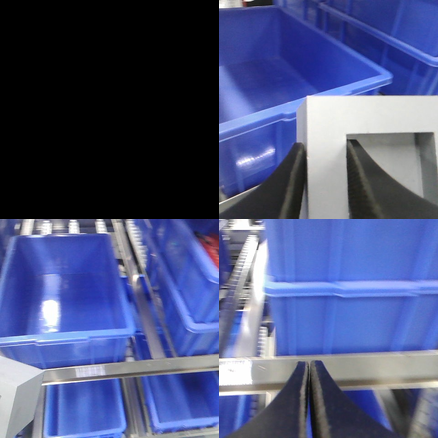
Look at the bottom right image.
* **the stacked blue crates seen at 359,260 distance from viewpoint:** 14.3 inches
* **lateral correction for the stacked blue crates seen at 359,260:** right by 3.3 inches
